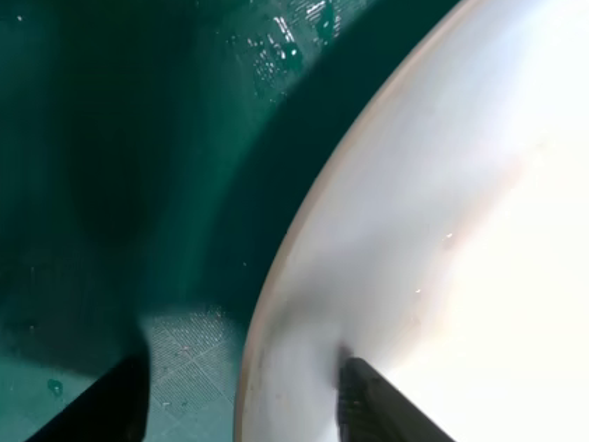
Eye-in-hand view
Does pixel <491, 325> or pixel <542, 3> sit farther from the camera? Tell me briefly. Farther: pixel <491, 325>
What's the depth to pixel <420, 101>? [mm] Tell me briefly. Close to 84 mm.
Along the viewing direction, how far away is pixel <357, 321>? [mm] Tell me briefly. 99 mm from the camera.
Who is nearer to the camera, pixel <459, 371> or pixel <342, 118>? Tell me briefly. Pixel <342, 118>, by the look of it.
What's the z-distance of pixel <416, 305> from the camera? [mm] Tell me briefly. Its depth is about 100 mm.
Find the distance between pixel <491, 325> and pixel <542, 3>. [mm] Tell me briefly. Approximately 65 mm.
